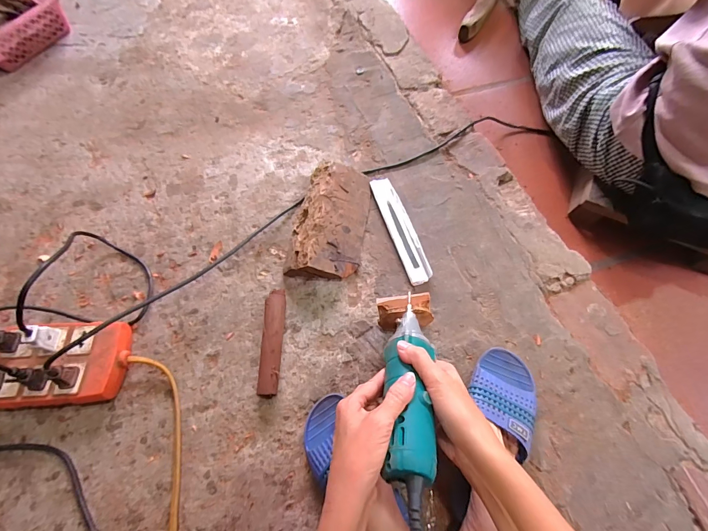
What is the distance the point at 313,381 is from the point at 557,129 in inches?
27.11

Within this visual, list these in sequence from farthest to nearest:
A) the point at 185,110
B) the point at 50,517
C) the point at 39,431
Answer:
the point at 185,110, the point at 39,431, the point at 50,517

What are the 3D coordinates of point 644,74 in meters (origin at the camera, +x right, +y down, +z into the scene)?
(0.461, -0.302, 0.551)

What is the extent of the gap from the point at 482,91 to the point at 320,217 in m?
0.613

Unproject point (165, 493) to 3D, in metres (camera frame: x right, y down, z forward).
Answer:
(-0.237, 0.287, 0.437)

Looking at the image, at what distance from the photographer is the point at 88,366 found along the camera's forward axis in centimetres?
46.7

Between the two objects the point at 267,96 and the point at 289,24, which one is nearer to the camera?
the point at 267,96

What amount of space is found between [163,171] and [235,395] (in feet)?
1.517

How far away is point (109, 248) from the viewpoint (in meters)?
0.593

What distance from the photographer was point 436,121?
69.4 cm

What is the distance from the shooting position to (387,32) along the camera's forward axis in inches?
31.36

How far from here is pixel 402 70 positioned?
2.478ft

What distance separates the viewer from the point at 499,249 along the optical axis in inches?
22.63

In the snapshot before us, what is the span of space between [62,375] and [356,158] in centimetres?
56.7

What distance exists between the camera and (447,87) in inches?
34.89

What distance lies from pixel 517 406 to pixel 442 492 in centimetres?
14.7

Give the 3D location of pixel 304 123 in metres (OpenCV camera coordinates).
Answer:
(-0.106, -0.301, 0.734)

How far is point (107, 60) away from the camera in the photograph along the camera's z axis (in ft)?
2.701

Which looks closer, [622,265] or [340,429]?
[340,429]

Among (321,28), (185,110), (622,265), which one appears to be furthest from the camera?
(321,28)

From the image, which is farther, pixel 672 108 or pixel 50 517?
pixel 672 108

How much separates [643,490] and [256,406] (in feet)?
1.679

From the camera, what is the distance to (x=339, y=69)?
2.578ft
